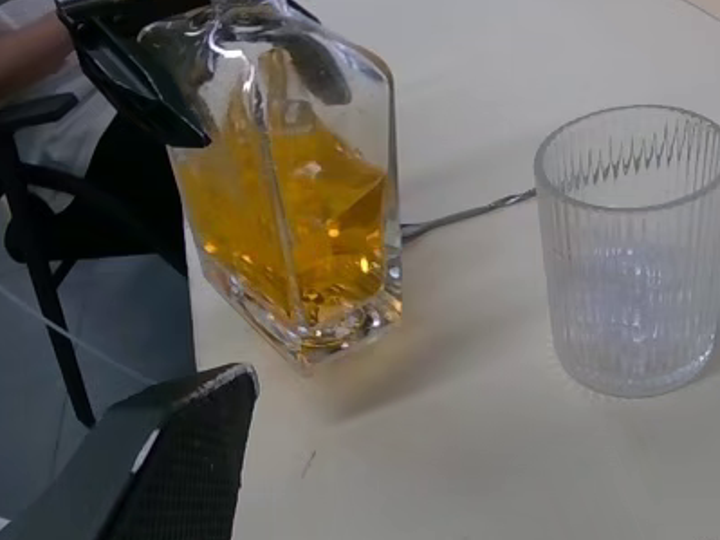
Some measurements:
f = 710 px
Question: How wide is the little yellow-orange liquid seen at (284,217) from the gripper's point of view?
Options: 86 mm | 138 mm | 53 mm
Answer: 86 mm

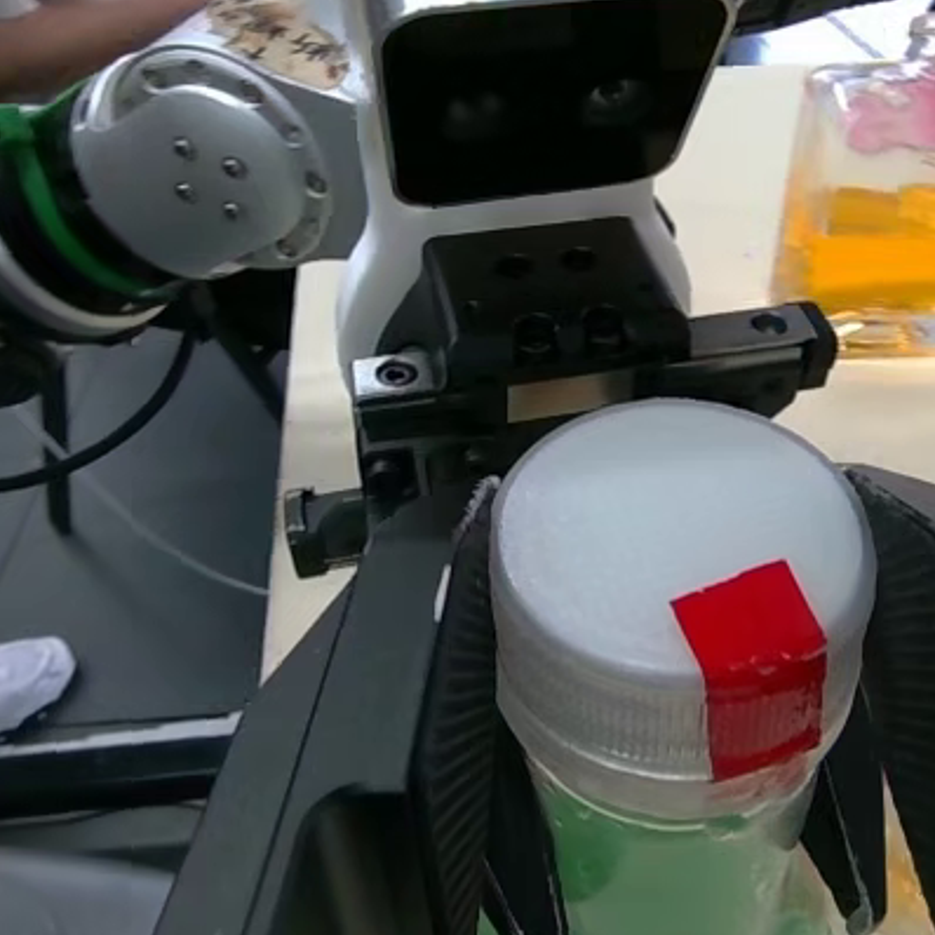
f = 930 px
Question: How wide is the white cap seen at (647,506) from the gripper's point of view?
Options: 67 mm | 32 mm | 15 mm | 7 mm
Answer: 32 mm

